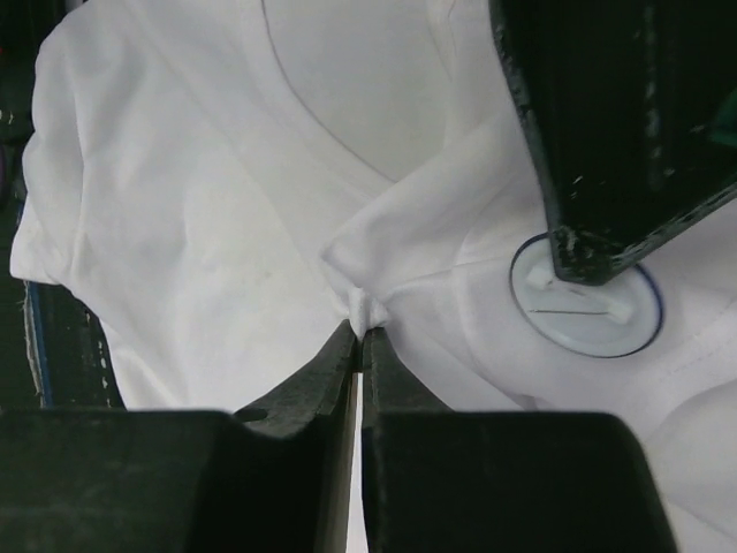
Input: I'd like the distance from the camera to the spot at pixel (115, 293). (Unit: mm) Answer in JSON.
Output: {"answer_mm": 262}
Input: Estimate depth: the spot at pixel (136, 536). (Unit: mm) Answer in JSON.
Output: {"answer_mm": 28}
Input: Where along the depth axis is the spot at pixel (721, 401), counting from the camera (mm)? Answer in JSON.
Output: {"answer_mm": 158}
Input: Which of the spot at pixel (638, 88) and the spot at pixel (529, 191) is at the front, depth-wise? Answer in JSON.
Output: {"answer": "spot at pixel (638, 88)"}
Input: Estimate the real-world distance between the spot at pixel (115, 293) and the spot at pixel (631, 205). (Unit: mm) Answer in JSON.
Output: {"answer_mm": 266}
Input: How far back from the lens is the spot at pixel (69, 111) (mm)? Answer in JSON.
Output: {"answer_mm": 259}
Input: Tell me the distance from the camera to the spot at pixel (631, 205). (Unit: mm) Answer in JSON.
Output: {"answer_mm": 96}
